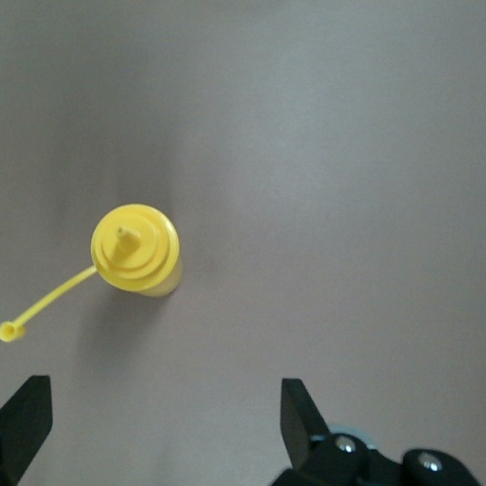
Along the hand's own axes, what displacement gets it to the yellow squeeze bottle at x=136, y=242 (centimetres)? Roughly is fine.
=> Left 2 centimetres, up 6 centimetres, forward 4 centimetres
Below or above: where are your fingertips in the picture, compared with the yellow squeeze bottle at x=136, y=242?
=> Below
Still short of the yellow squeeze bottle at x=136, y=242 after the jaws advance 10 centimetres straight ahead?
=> No
